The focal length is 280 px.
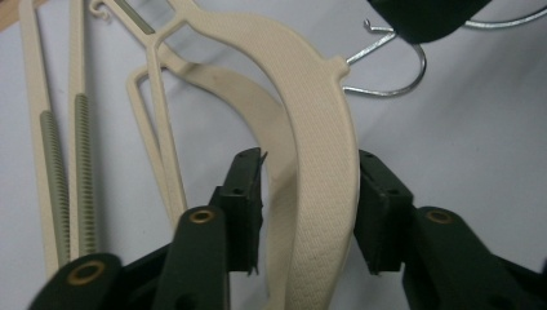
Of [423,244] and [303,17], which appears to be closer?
[423,244]

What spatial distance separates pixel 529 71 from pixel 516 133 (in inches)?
1.45

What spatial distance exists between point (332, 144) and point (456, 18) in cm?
4.6

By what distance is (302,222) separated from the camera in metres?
0.072

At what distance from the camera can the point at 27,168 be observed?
15.0 cm

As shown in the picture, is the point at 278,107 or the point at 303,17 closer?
the point at 278,107

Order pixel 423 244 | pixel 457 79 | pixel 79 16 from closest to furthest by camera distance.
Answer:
pixel 423 244, pixel 457 79, pixel 79 16

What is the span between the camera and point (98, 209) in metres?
0.133

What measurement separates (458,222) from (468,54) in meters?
0.117

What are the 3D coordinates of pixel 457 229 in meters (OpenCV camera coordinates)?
(0.042, 0.017, 0.063)

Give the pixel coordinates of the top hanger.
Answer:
(316,168)

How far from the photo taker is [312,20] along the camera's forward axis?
0.168 metres

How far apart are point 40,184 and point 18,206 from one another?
15 mm

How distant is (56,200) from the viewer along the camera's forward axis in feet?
0.444

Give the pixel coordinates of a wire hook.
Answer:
(422, 69)

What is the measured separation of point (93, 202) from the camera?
0.136m

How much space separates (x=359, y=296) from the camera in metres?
0.103

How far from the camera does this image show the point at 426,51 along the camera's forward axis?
0.481ft

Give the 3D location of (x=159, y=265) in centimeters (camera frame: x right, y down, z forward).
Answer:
(-2.7, 2.7, 6.7)
